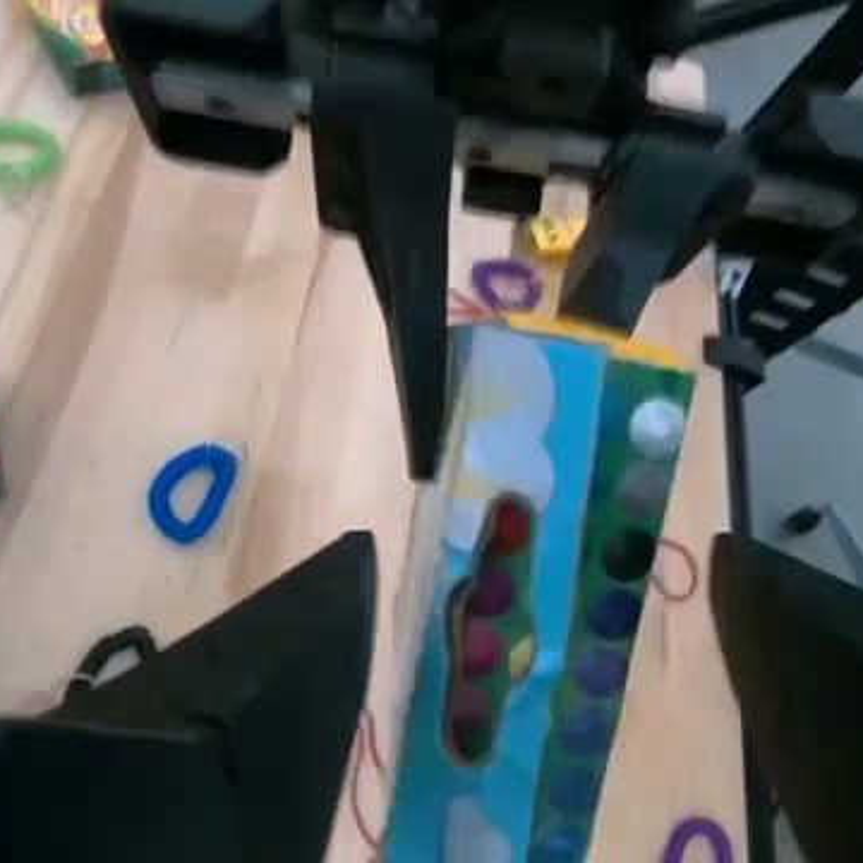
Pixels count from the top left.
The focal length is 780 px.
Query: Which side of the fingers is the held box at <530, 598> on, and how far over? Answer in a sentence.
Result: To line the gripper up with the held box at <530, 598>, it needs to move 0.3 centimetres left.
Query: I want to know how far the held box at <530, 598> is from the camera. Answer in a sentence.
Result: The held box at <530, 598> appears at a camera distance of 10.0 centimetres.
